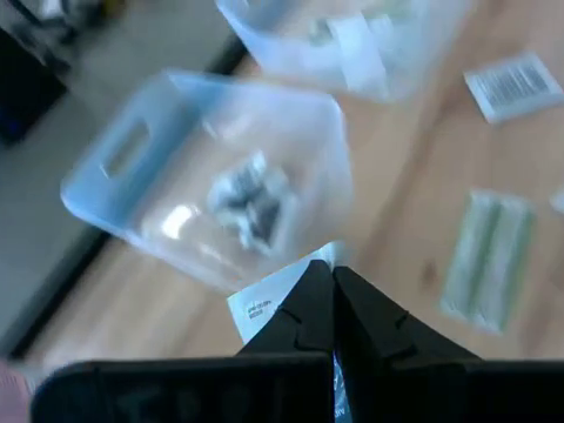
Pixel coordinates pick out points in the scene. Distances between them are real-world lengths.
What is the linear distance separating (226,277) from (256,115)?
0.17m

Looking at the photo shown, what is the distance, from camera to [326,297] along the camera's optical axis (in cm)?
8.2

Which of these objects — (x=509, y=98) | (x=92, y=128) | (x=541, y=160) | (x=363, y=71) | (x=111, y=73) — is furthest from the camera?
(x=111, y=73)

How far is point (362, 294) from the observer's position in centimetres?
8.4

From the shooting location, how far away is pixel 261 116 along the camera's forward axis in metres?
0.38

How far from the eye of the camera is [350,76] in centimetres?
34.9

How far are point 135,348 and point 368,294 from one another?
0.898ft

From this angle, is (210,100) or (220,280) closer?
(220,280)

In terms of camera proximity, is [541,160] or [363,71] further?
[363,71]

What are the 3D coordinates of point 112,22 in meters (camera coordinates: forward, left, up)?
(2.621, 1.144, 1.274)

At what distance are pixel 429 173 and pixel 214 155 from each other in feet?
0.66

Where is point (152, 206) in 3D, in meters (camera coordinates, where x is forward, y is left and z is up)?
(0.372, 0.124, 0.005)

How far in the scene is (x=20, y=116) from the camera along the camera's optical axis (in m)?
2.25

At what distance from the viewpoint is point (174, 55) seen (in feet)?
7.06

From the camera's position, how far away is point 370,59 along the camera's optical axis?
13.53 inches

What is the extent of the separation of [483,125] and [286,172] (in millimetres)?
161

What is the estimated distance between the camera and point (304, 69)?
373mm
